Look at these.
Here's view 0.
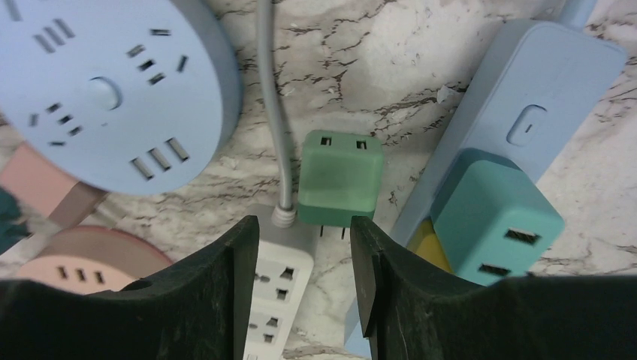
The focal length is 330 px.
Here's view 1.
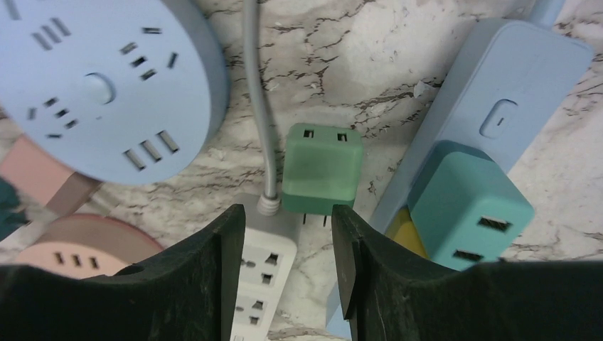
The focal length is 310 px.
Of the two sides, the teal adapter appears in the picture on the right.
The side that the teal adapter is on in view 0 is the right.
